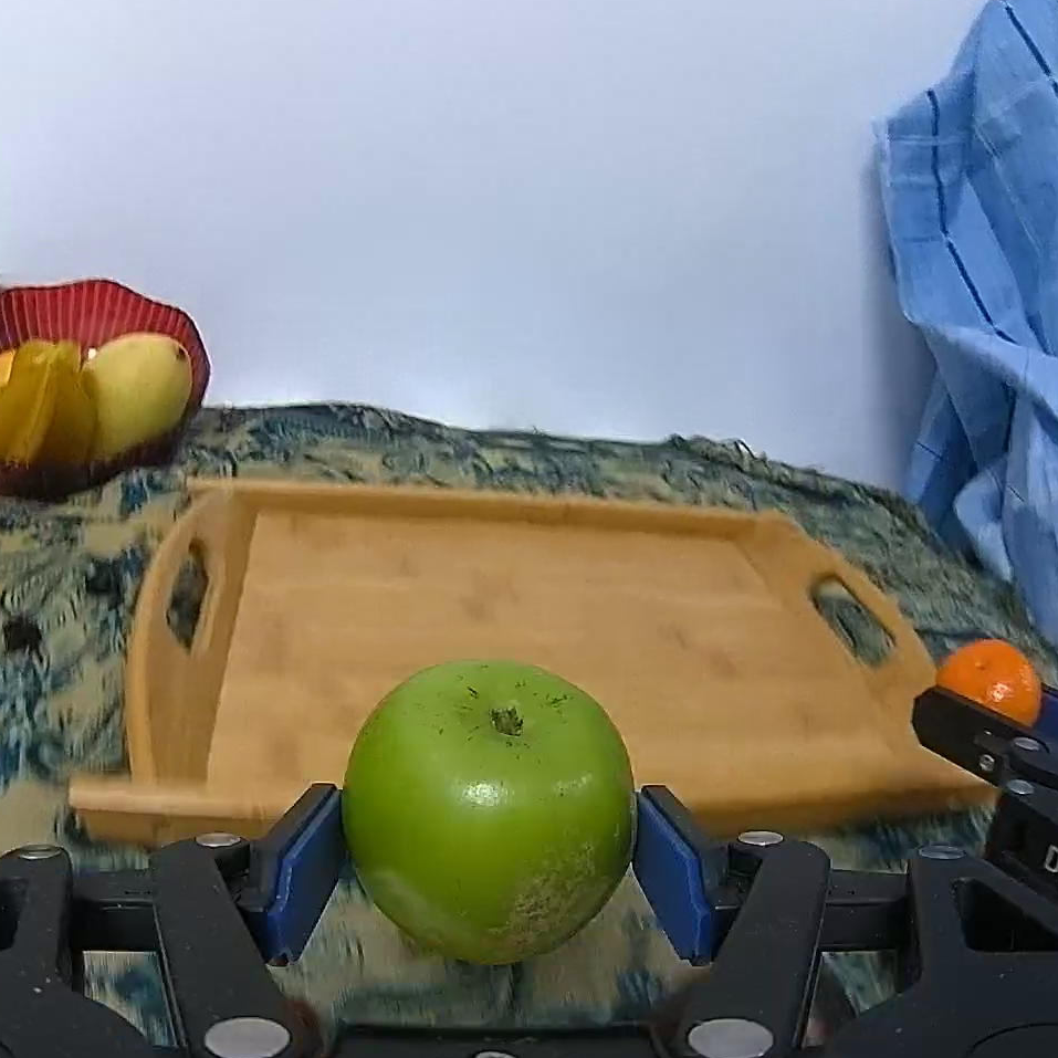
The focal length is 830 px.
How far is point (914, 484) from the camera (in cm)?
84.0
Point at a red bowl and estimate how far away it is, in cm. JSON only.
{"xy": [95, 310], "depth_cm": 60.2}
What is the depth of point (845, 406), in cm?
85.8
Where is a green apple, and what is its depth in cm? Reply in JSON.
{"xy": [488, 779], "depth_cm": 12.8}
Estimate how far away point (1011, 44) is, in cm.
58.7
